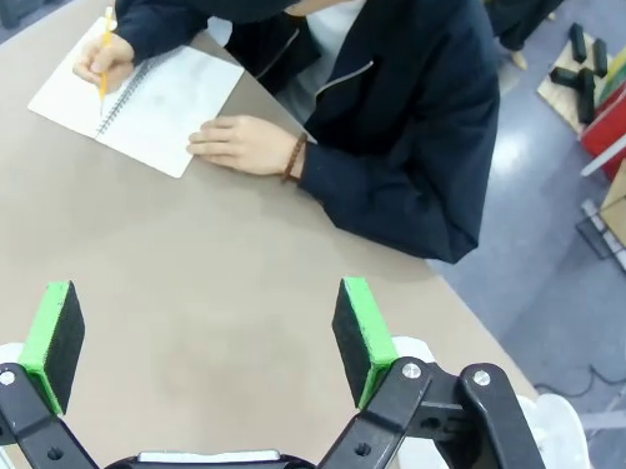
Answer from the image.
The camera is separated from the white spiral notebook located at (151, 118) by 0.645 m.
